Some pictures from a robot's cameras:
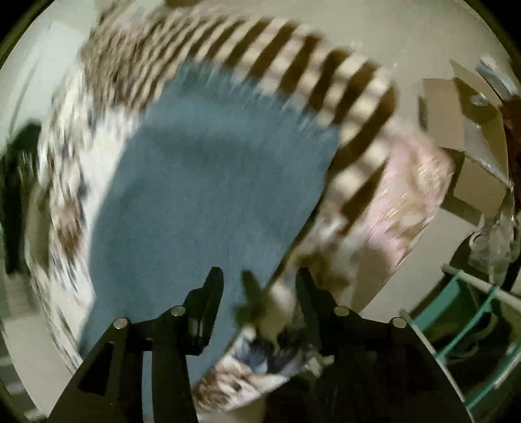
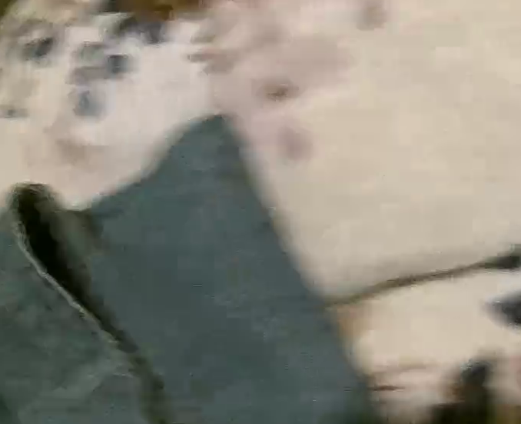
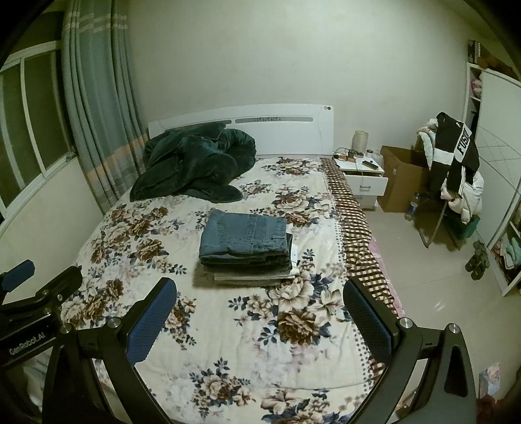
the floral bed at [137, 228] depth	104.9 centimetres
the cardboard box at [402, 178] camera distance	148.3 centimetres
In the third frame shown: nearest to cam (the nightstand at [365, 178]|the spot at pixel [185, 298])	the spot at pixel [185, 298]
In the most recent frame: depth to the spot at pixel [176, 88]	148.0 centimetres
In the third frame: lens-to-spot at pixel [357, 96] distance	143.2 centimetres
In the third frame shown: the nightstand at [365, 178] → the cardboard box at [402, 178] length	44.2 centimetres
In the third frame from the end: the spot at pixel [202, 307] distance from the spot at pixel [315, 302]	5.4 centimetres
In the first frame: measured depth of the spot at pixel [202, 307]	8.6 centimetres
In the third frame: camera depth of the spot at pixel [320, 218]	102.9 centimetres
